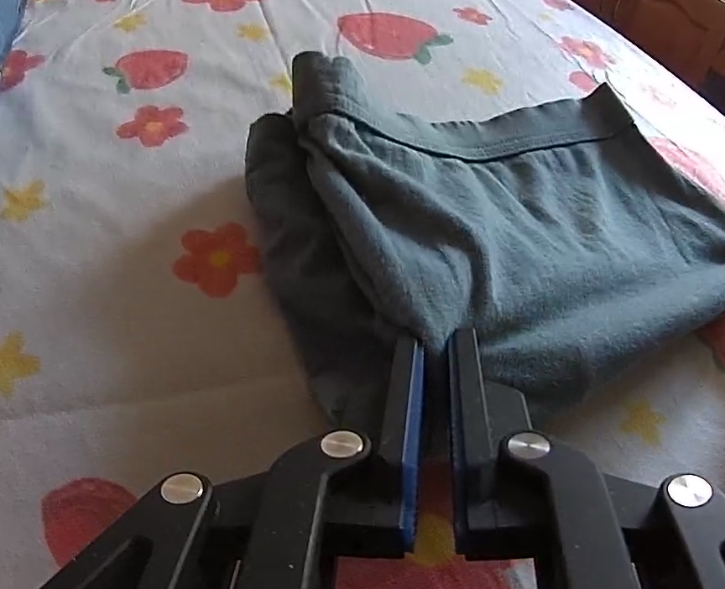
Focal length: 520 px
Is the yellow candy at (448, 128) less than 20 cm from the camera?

No yellow candy in view, so I can't say.

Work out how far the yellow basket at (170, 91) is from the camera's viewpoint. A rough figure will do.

I can't answer that: there isn't a yellow basket in the photo.

